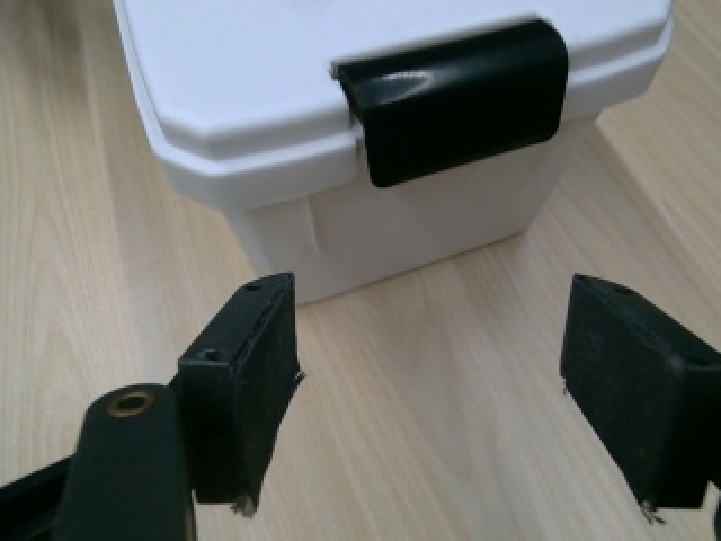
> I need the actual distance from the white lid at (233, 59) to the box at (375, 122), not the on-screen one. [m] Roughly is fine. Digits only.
0.05
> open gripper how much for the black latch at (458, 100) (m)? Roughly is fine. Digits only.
0.04
